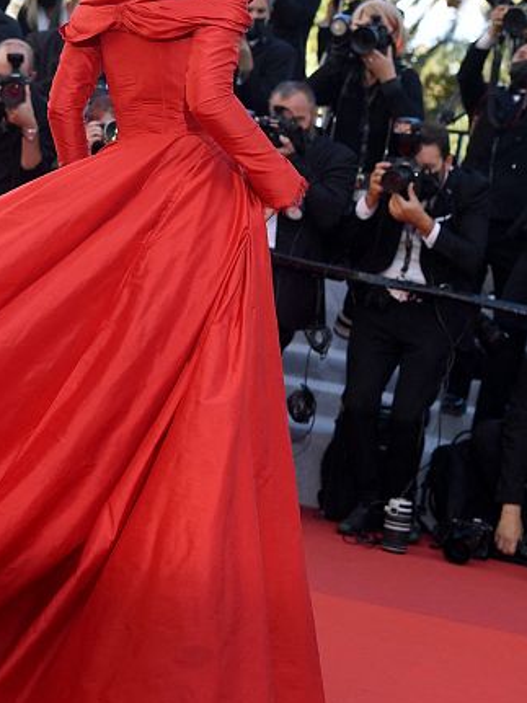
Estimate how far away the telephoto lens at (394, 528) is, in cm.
603.9
